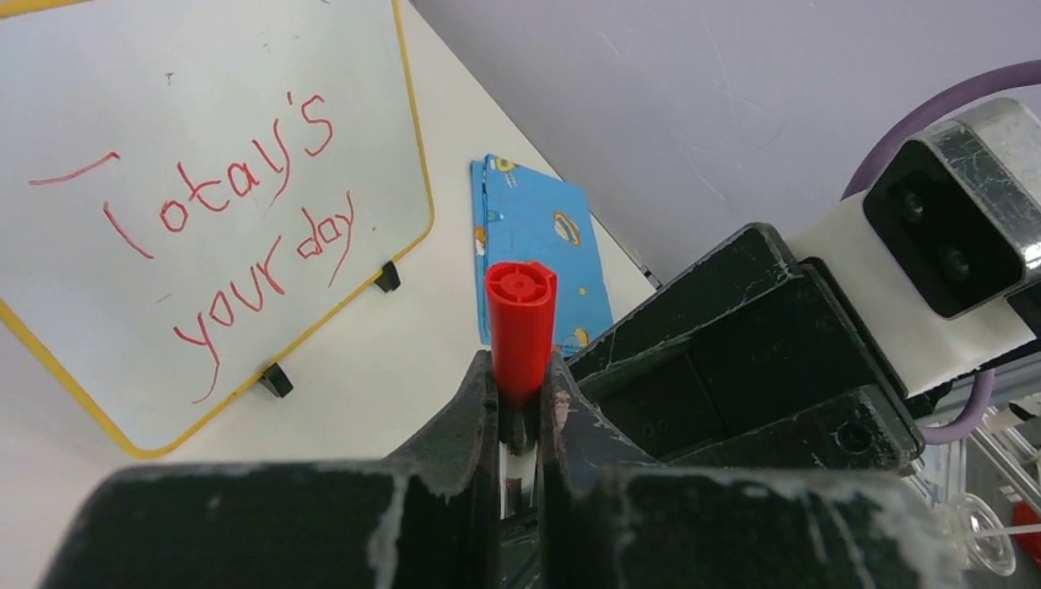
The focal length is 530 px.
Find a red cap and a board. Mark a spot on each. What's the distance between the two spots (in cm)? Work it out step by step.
Red cap: at (518, 282), depth ≈ 9.6 cm
Board: at (215, 201), depth ≈ 35.9 cm
Difference across the image ≈ 22.1 cm
Depth difference = 35.9 - 9.6 = 26.3 cm
Distance = sqrt(difference across the image^2 + depth difference^2) = sqrt(22.1^2 + 26.3^2) = 34.4 cm
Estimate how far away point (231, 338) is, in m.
0.401
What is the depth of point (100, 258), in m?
0.307
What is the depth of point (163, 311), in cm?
34.9
